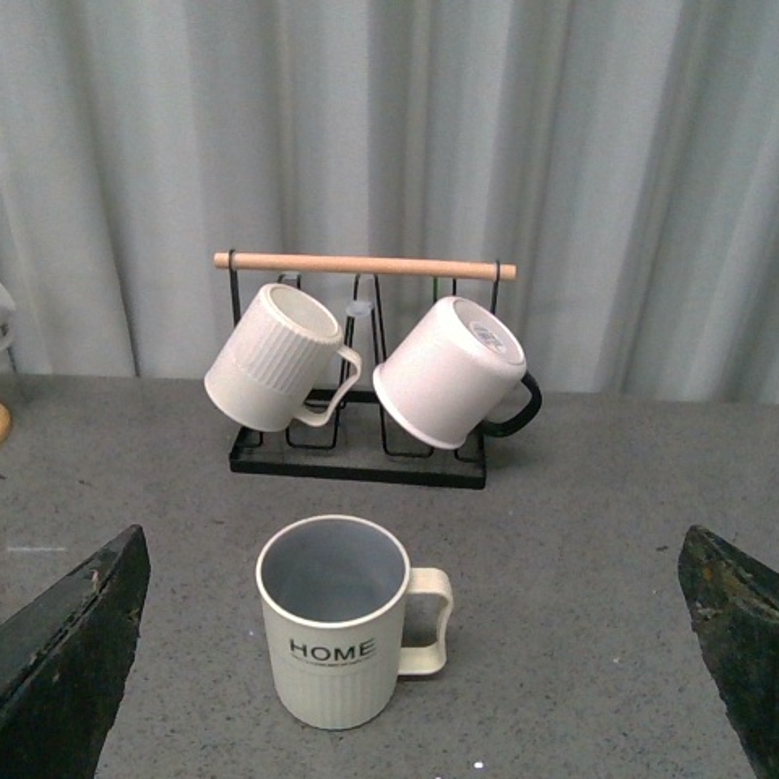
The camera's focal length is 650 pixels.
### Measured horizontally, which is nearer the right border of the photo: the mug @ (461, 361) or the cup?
the mug

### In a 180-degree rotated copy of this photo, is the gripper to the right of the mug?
yes

